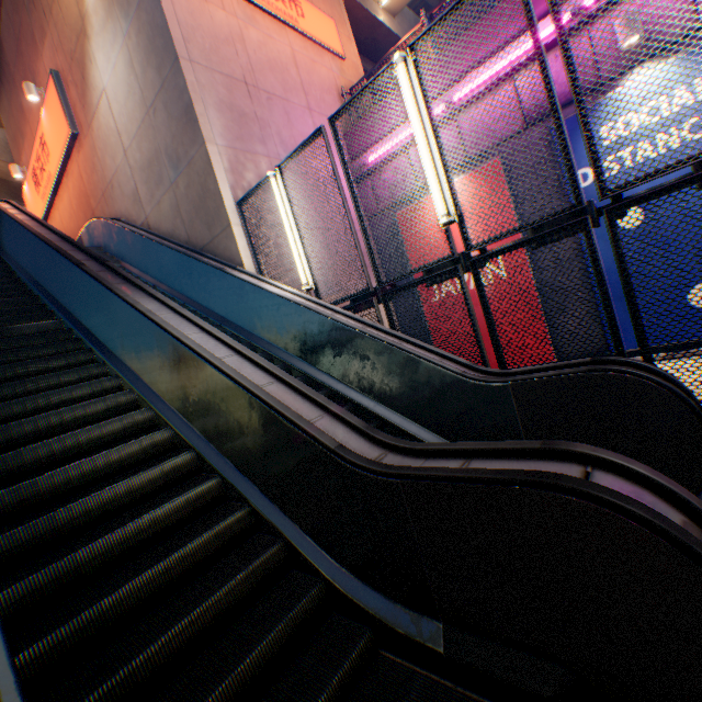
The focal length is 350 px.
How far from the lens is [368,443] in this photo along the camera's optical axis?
7.72ft

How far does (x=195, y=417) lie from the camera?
10.7ft

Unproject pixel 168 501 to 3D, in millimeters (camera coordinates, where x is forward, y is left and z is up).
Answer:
(2828, 1472, -1215)

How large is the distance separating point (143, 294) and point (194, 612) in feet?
10.8

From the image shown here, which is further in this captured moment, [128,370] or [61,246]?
[61,246]

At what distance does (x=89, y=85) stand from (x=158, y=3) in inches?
150

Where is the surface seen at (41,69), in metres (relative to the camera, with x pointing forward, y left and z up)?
(10.20, 9.00, 8.17)

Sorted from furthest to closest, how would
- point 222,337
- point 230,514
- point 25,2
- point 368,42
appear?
point 368,42, point 25,2, point 222,337, point 230,514

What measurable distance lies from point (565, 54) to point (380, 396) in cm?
374

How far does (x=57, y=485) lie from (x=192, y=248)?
17.1 feet

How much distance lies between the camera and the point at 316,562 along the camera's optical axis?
8.04 ft

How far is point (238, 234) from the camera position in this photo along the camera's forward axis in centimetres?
631

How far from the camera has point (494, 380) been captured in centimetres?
342

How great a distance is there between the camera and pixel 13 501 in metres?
2.67

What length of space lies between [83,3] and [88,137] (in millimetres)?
2719

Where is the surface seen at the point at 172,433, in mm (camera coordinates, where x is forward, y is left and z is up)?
(3582, 1819, -845)

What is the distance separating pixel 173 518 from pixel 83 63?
11.1 metres

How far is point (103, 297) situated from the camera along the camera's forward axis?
4082mm

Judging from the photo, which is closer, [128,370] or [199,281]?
[128,370]

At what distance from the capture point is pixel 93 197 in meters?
9.89

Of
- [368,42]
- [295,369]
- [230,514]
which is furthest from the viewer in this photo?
[368,42]

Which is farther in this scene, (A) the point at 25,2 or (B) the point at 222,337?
(A) the point at 25,2

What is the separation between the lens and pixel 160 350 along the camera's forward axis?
134 inches
